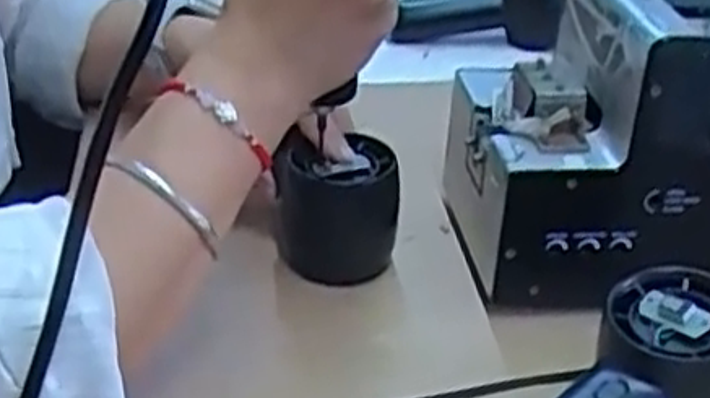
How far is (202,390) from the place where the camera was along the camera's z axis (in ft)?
1.577

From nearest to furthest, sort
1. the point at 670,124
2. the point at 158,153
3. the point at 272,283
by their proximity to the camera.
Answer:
the point at 158,153 < the point at 670,124 < the point at 272,283

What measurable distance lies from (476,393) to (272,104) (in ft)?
0.525

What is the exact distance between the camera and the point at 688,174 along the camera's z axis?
0.518 meters

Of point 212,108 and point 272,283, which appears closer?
point 212,108

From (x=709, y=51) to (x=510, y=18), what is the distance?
0.394 meters

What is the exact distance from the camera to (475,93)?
0.592 meters

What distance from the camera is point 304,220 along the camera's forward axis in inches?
21.83

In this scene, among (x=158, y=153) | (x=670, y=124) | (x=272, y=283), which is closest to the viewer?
(x=158, y=153)

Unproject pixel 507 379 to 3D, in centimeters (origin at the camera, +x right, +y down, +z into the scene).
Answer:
(7.0, 8.3, 49.7)

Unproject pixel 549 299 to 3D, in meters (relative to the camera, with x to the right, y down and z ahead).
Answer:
(0.097, 0.050, 0.541)

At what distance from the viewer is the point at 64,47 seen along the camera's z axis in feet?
2.413

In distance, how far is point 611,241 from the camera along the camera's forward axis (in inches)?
20.82

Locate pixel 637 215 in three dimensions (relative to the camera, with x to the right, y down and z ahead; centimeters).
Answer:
(13.6, 0.8, 52.5)

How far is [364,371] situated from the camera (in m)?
0.508

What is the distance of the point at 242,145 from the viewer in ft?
1.504

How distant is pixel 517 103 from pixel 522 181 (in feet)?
0.178

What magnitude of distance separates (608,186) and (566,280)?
0.052 meters

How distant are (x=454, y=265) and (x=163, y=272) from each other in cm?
19.5

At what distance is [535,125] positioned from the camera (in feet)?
1.760

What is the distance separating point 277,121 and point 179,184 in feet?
0.192

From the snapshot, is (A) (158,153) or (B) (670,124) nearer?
(A) (158,153)
